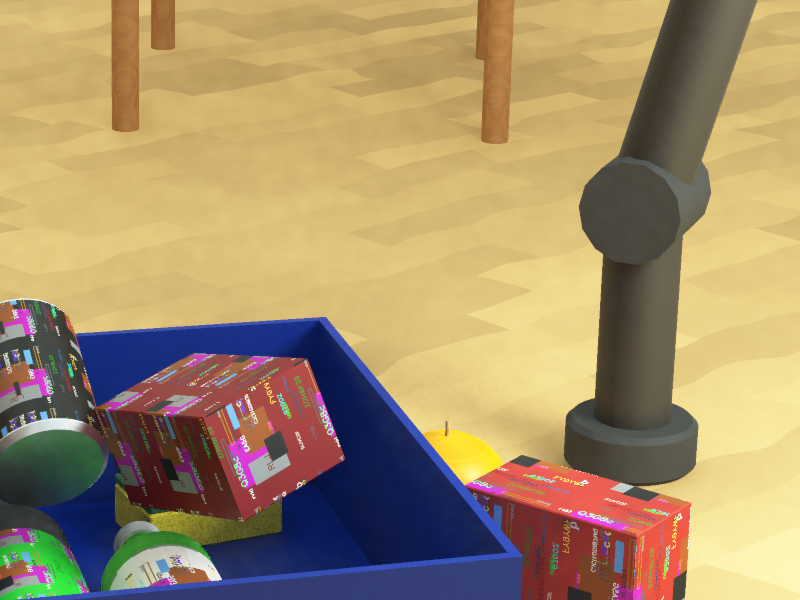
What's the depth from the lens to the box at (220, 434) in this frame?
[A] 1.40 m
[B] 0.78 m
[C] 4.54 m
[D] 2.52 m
A
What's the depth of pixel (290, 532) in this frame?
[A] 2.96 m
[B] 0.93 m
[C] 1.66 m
C
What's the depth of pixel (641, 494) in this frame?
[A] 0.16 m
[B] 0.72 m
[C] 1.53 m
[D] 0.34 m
C
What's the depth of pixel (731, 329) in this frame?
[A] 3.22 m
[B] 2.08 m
B
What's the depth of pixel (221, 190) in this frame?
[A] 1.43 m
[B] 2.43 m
B
